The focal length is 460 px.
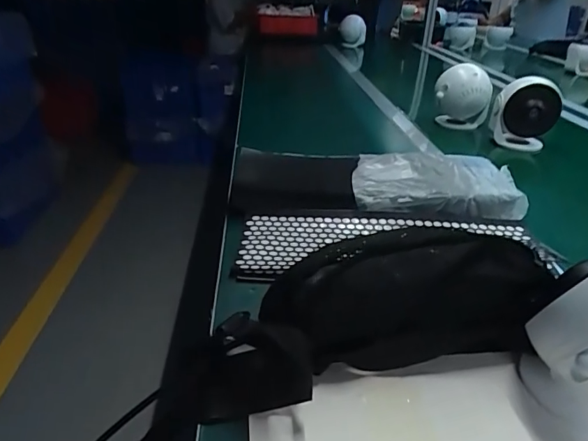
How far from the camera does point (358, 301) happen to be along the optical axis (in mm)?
368

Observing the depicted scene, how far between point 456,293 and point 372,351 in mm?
84

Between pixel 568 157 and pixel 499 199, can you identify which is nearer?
pixel 499 199

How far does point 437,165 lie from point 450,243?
0.982 feet

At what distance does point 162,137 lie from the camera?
276.3 centimetres

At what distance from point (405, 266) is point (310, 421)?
14.1 cm

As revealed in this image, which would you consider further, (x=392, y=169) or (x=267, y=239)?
(x=392, y=169)

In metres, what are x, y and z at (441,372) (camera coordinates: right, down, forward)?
(0.121, 0.125, 0.374)

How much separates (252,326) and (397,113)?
6.951 ft

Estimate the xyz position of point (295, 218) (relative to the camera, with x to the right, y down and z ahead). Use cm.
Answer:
(0.2, -0.2, 57.3)

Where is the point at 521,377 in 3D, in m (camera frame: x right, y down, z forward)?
(0.188, 0.130, 0.379)

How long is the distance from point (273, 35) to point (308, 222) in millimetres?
1589

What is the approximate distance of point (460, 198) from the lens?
0.580 meters

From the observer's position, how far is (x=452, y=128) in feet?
3.317

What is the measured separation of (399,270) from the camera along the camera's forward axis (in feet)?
1.232

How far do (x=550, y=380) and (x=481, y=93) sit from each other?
710mm

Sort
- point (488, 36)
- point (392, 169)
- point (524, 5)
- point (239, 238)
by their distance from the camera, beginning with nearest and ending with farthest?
point (239, 238) < point (392, 169) < point (488, 36) < point (524, 5)

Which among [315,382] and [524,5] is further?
[524,5]

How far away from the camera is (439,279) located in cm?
37.8

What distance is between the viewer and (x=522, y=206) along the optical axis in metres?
0.592

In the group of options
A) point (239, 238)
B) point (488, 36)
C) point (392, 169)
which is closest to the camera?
point (239, 238)

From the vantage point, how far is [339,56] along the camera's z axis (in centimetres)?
206.5

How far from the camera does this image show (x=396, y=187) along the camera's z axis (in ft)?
1.921
